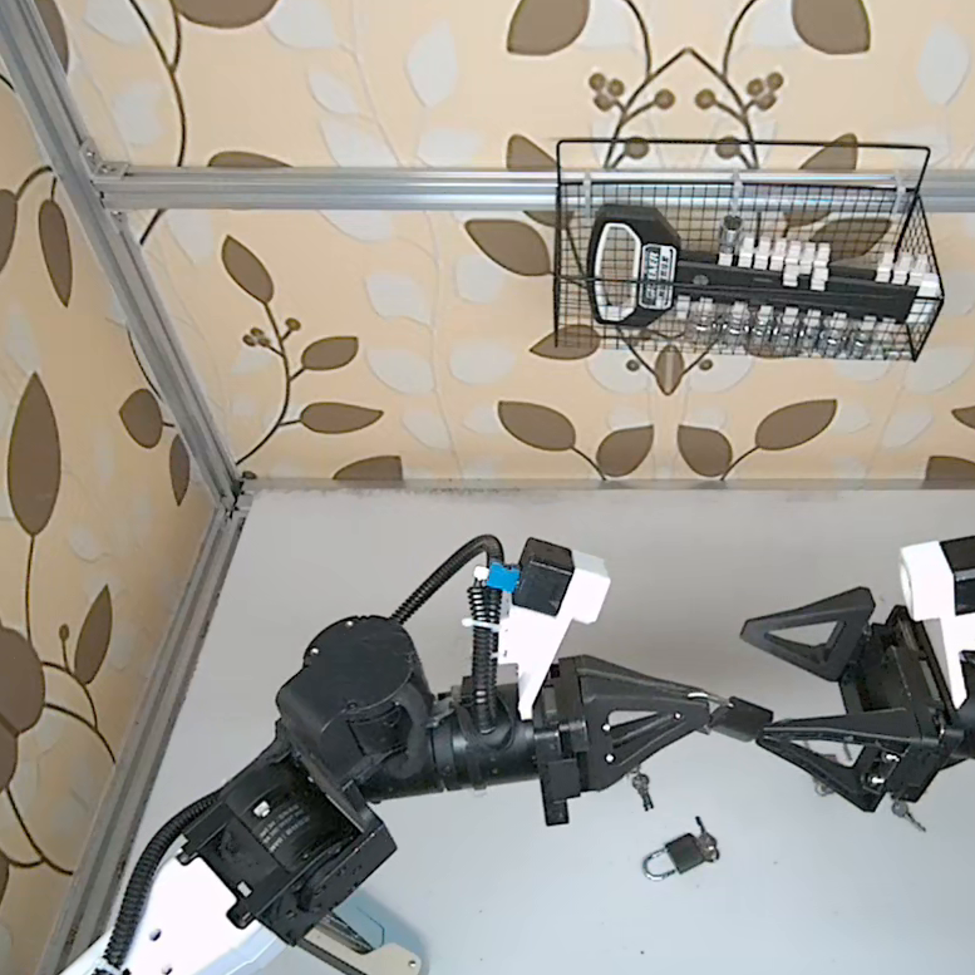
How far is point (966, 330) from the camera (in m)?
1.075
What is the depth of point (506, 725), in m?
0.510
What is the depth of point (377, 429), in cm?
120.2
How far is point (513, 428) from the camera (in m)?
1.202
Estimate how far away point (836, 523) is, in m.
1.218
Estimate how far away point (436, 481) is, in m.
1.262
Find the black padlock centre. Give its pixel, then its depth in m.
(690, 850), 0.906 m
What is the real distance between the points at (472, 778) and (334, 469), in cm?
85.6
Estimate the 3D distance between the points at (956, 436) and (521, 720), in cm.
89.1
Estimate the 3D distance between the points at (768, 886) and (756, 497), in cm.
52.4
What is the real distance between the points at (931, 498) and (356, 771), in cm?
98.1
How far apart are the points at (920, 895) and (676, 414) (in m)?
0.628
